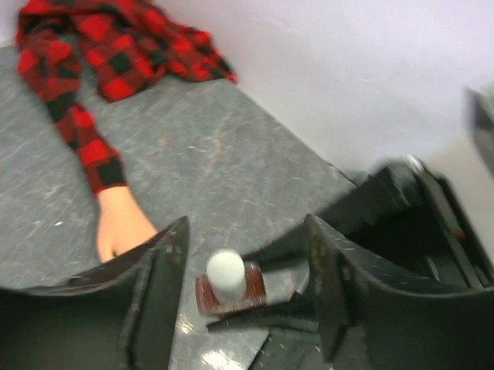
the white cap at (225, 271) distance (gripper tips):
1.4 in
